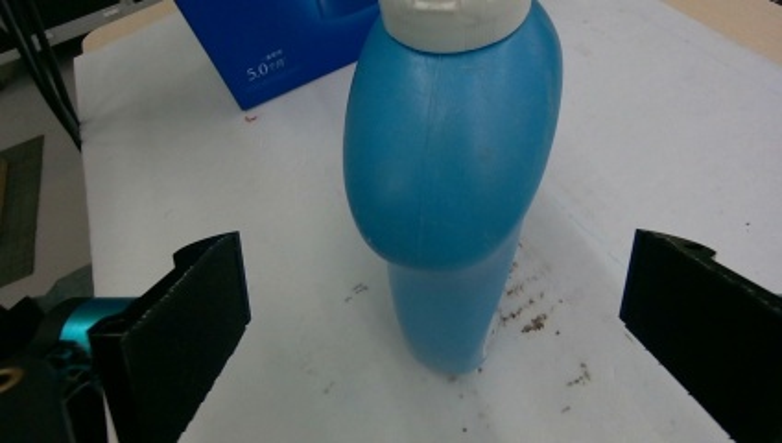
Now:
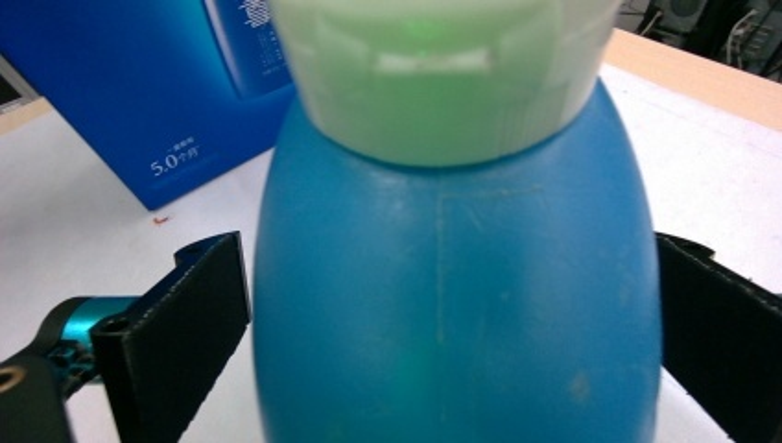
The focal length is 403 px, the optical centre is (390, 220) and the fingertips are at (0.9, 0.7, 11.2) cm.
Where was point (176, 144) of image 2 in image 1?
[268, 54]
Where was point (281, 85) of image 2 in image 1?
[358, 9]
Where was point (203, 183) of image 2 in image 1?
[286, 91]
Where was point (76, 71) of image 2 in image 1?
out of view
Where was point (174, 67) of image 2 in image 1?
out of view
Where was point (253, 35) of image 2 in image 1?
out of view
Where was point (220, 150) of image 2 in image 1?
[301, 63]
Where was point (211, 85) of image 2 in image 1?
[300, 5]
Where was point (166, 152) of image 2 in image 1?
[260, 60]
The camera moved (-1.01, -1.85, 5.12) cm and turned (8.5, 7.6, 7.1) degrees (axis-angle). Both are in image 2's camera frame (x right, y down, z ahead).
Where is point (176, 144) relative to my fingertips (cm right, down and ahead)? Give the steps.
In image 1: (268, 54)
Lens distortion: small
Without the rotation = (268, 54) rotated by (-8.5, -7.6, -7.1) degrees = (198, 133)
Shift in x = 198 - 176 = 22 px
Pixels from centre = 198 - 390 = -192 px
Depth = (focal length × move right - pixels from centre × move ahead) / shift = (403 × (-1.01) - (-192) × 5.12) / 22 = (-407.03 - (-983.04)) / 22 = 576.01 / 22 = 26.2 cm
Right of the camera ≈ -14.1 cm
Down from the camera ≈ -5.0 cm
Offset = (right, down, depth) - fingertips = (-14.1, -5.0, 26.2) - (0.9, 0.7, 11.2) = (-15.0, -5.7, 15.0) cm
Would closing now pinch that exact spot? no
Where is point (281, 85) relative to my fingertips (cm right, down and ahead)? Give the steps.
In image 1: (358, 9)
Lens distortion: small
Without the rotation = (358, 9) rotated by (-8.5, -7.6, -7.1) degrees = (286, 85)
Shift in x = 286 - 281 = 5 px, too small to triangulate
Estimated depth ≈ 28.4 cm
Right of the camera = (x - centre x) × depth / focal length = (281 - 390) × 28.4 / 403 = -7.7 cm
Down from the camera = (y - centre y) × depth / focal length = (85 - 220) × 28.4 / 403 = -9.5 cm
Offset = (right, down, depth) - fingertips = (-7.7, -9.5, 28.4) - (0.9, 0.7, 11.2) = (-8.6, -10.2, 17.2) cm
Would closing now pinch that exact spot? no
